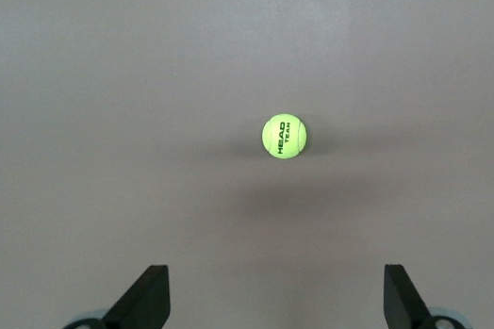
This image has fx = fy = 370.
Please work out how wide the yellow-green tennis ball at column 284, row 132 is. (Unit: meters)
Just about 0.063m.

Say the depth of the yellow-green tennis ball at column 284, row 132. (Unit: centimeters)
It's 52.0cm away.

